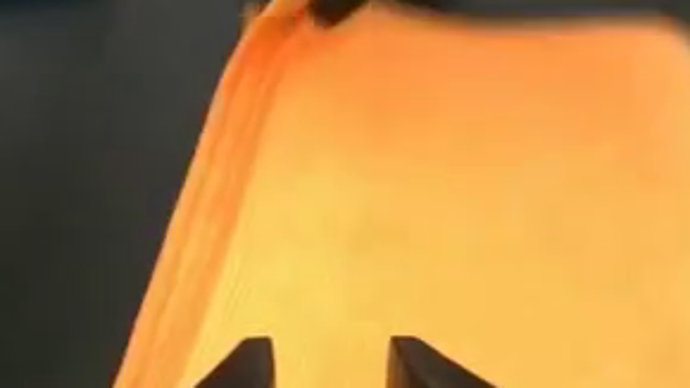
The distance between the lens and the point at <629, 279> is 21.0 centimetres.
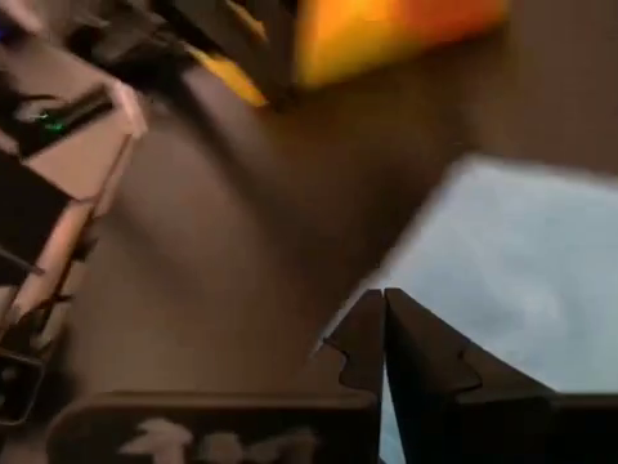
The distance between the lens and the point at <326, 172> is 29.2 centimetres.
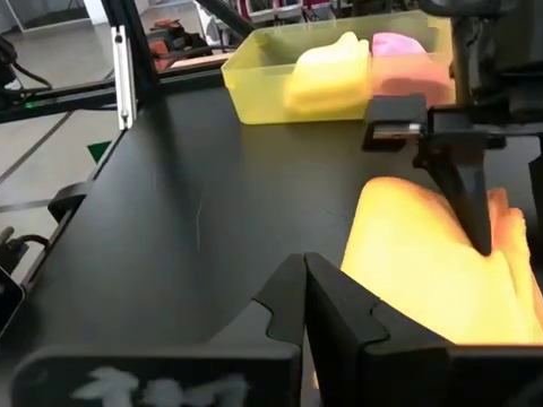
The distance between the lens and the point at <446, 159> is 22.3 centimetres.
